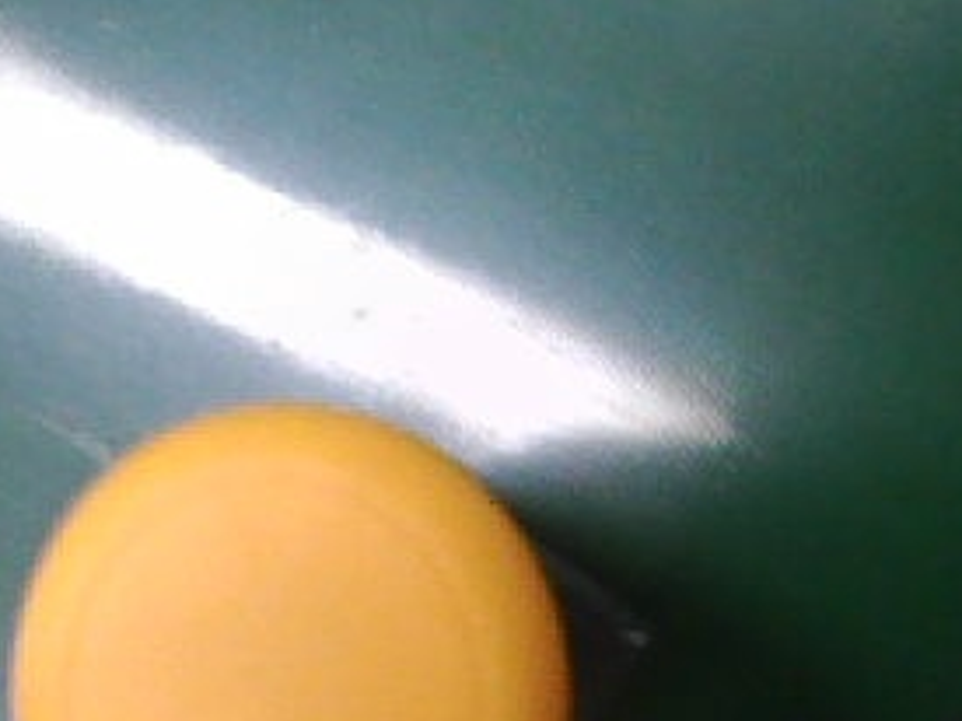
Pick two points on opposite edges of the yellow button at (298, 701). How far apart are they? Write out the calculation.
Physical size ≈ 4.1 cm
Edge pixels: (15, 701), (568, 701)
Size in the image = 568 − 15 = 553 px
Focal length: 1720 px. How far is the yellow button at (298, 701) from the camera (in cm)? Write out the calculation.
Distance = focal length × physical size ÷ size in the image = 1720 × 4.1 ÷ 553 = 12.8 cm
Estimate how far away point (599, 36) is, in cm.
18.9
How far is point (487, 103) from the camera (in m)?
0.190
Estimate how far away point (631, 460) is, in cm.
18.6
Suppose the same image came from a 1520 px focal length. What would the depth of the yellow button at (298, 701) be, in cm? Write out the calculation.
Distance = focal length × physical size ÷ size in the image = 1520 × 4.1 ÷ 553 = 11.3 cm
